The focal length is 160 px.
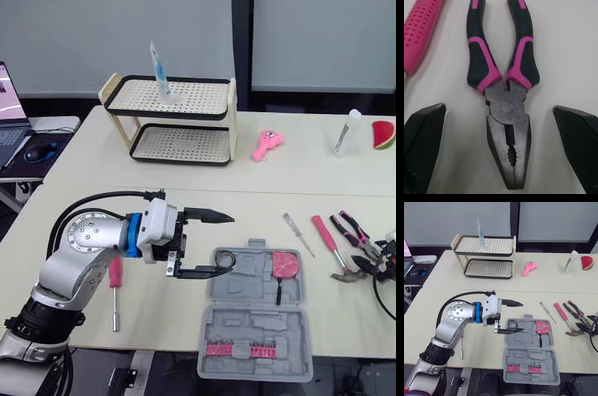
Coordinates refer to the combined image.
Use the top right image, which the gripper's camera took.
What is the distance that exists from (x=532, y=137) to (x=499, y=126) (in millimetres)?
24

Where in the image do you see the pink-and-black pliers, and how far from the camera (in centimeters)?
(504,101), 9.7 centimeters

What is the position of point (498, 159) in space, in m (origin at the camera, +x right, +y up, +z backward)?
(-0.002, -0.034, -0.085)

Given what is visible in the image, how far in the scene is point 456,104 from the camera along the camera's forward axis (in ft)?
0.34

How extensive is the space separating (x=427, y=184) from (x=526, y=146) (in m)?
0.05

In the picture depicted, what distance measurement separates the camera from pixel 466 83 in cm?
11.2

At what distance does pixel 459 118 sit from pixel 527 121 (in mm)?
44

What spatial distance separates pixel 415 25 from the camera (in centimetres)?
11.4

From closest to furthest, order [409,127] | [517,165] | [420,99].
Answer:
[409,127] → [517,165] → [420,99]

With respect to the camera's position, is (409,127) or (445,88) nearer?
(409,127)

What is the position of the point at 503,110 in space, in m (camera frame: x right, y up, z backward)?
(0.001, -0.008, -0.094)

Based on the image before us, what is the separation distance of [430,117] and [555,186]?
0.08m

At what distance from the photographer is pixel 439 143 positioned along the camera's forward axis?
9.0cm

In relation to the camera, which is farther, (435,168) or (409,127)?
(435,168)

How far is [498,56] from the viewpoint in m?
0.12

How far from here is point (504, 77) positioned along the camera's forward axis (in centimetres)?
11.6

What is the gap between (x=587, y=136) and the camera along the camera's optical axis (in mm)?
71

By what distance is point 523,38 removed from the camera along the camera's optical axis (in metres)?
0.12
